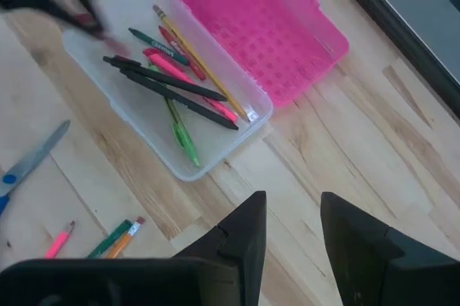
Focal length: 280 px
hand-frame displacement to the pink pencil near x=64, y=236: left by 0.221 m, then down by 0.121 m, then forward by 0.138 m
end effector lateral offset to the orange pencil near x=118, y=247: left by 0.168 m
the yellow pencil near x=236, y=105 L-R distance from jaws: left by 0.050 m
Image up/down needed from the tool axis for the orange pencil near x=118, y=247: down
lateral move to align with the green pen near x=181, y=134: left by 0.110 m
forward TCP travel left to the yellow pencil near x=236, y=105: 0.238 m
